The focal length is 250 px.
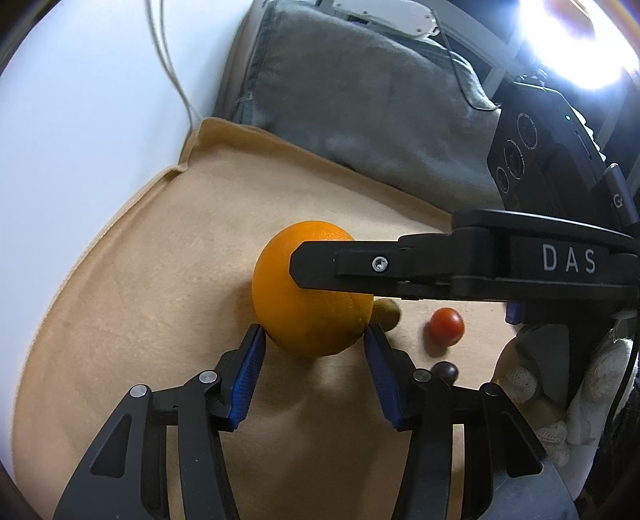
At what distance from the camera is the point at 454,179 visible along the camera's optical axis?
9.98 inches

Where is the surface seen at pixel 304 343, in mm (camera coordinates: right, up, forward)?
(-5, -35, 107)

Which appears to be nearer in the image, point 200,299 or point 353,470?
point 353,470

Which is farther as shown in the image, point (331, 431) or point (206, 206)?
point (206, 206)

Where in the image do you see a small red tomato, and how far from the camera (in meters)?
[445,326], 0.170 meters

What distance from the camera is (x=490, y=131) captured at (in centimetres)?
21.2

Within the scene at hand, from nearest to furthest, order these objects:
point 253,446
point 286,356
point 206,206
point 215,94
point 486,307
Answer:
1. point 253,446
2. point 286,356
3. point 206,206
4. point 215,94
5. point 486,307

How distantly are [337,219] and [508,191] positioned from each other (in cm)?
15.5

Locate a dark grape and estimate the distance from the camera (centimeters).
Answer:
[445,371], 14.7 centimeters

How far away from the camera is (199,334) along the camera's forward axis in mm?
123

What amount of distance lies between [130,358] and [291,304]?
9.4 centimetres

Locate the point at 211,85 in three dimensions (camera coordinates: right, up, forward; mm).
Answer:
(-109, 189, 189)

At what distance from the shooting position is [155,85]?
0.11 metres

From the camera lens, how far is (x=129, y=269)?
0.415 ft

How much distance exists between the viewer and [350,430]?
116mm

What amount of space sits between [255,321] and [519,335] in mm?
145

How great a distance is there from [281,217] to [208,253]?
2.84 inches

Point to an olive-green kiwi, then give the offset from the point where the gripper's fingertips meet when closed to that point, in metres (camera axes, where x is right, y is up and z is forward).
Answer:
[387, 313], offset (0.050, 0.002, 0.032)

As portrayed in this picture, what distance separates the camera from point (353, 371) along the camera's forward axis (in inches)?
5.60

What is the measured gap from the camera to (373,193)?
278 millimetres
